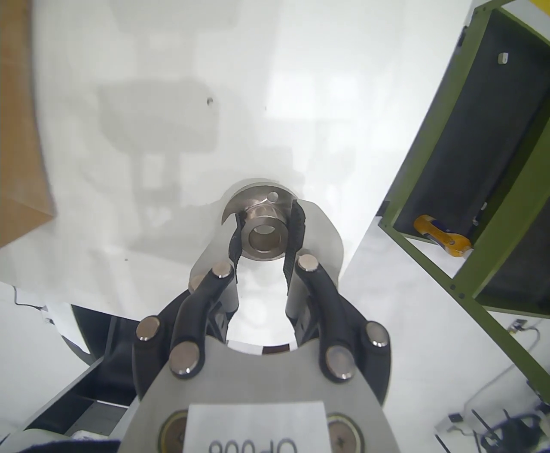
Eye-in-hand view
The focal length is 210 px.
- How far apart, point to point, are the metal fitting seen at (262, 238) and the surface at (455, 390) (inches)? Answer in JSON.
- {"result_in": 88.1}
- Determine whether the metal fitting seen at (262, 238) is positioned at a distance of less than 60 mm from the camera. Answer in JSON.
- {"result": false}
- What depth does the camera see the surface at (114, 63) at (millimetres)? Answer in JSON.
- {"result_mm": 112}
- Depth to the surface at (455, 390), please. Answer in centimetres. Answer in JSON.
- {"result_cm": 135.0}
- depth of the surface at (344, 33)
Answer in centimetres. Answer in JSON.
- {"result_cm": 10.4}
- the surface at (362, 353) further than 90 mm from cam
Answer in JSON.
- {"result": false}
